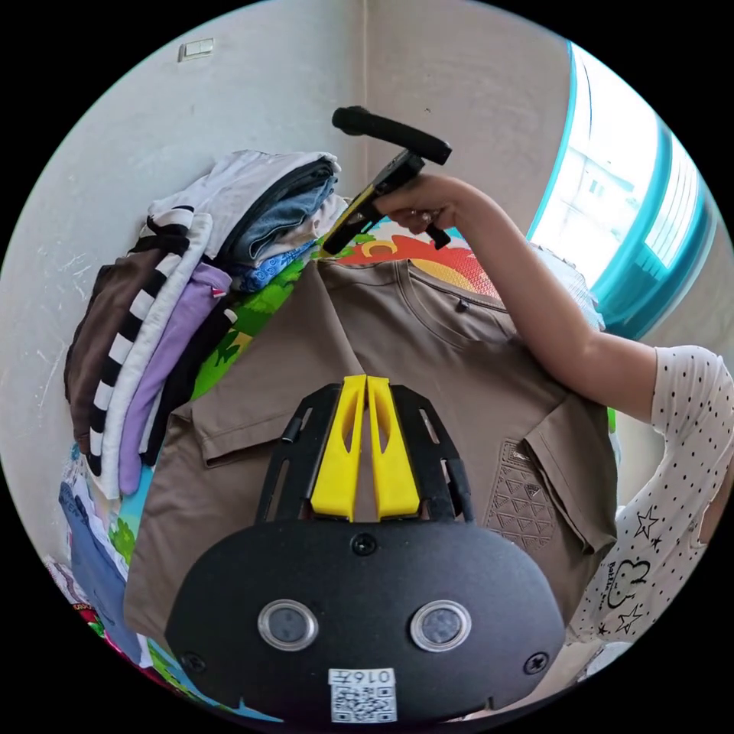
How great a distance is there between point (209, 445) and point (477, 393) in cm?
36.4

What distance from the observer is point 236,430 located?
9.43 inches

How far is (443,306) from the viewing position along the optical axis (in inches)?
13.05

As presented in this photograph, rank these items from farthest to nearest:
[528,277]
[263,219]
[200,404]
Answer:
[263,219]
[200,404]
[528,277]

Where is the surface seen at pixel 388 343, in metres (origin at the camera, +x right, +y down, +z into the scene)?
(0.028, -0.042, 0.302)

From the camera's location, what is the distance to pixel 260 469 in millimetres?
223

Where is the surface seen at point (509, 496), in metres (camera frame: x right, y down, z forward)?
(0.172, 0.151, 0.203)

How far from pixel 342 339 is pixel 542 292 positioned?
0.911ft

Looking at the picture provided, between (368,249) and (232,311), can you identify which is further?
(368,249)

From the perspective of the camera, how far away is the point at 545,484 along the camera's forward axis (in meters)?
0.202

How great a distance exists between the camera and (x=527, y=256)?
0.197 metres

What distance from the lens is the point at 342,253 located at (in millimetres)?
420

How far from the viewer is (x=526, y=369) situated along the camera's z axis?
0.913ft

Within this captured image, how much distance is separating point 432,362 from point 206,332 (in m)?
0.357

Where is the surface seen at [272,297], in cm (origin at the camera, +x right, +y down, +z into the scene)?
(-18.5, -14.7, 37.3)

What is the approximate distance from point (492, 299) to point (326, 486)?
0.408 meters

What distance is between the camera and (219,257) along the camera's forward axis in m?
0.282

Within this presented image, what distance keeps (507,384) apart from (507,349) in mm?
62

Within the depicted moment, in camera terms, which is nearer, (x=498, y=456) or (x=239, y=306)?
(x=498, y=456)

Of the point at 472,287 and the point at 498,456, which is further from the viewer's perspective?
the point at 472,287

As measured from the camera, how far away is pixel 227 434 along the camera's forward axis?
0.774 feet

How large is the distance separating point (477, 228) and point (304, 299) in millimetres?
276

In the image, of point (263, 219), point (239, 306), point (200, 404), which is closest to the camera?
point (200, 404)
